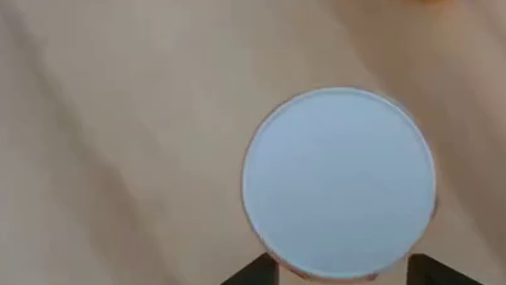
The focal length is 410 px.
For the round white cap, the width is 44 millimeters.
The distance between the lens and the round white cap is 95 millimeters.
